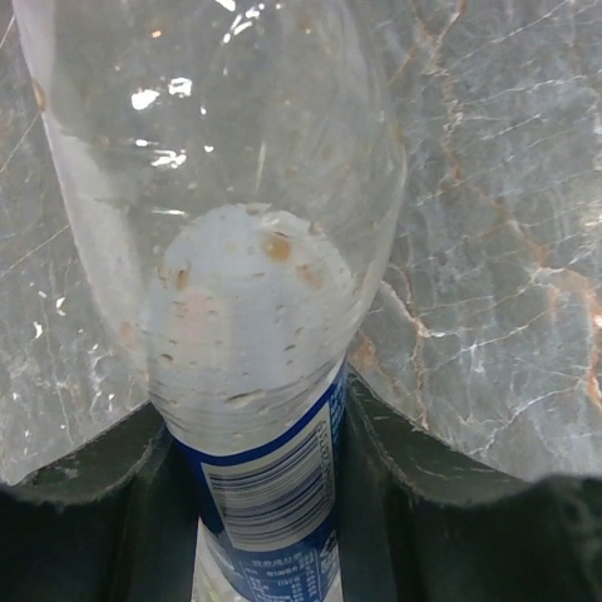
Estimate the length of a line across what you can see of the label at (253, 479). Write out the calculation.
Actual size ≈ 2.8 cm
Edges: (195, 477), (336, 483)
Size in pixels = sqrt((336 - 195)^2 + (483 - 477)^2) = 141 px
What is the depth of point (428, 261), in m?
0.229
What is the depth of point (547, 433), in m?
0.202
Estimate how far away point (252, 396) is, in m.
0.084
